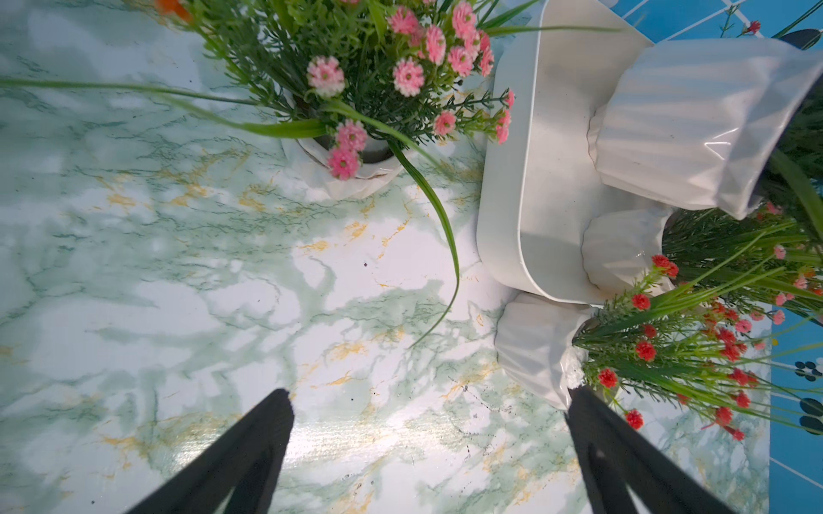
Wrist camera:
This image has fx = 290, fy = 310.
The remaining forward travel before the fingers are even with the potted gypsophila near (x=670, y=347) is 8 cm.
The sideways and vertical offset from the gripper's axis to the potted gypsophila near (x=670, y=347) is 16 cm right and 5 cm down.
